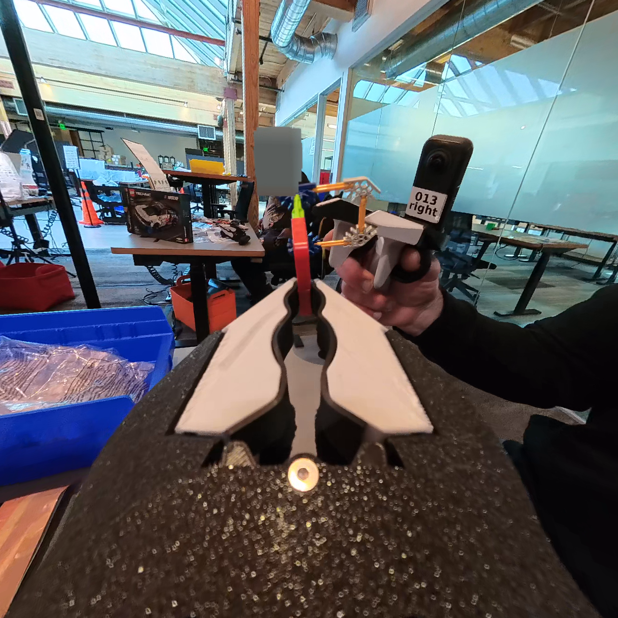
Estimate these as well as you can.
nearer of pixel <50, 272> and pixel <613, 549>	pixel <613, 549>
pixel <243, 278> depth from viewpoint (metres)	1.9
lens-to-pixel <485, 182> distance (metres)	1.8
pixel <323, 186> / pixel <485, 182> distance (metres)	2.2
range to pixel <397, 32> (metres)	2.5
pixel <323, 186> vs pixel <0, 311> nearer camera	pixel <323, 186>
